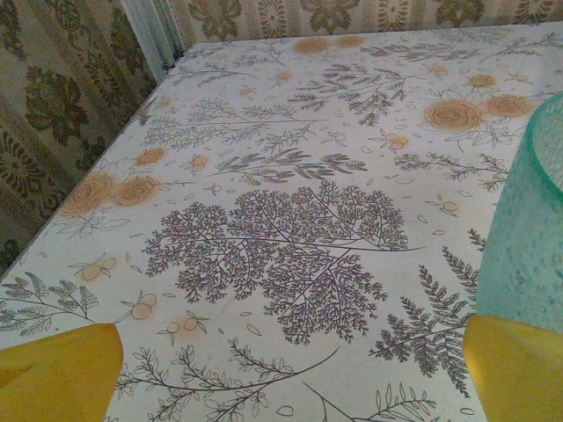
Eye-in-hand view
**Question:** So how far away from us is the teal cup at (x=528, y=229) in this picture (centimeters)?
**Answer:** Its depth is about 9.1 cm.

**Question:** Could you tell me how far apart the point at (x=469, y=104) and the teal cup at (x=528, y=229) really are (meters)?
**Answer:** They're about 0.206 m apart.

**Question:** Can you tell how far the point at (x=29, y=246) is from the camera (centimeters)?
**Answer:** The point at (x=29, y=246) sits about 22.8 cm away.

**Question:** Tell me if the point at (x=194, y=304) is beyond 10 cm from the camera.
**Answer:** Yep.

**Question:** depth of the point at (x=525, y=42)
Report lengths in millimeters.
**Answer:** The depth is 310 mm.

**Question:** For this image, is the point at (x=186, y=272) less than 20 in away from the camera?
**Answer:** Yep.

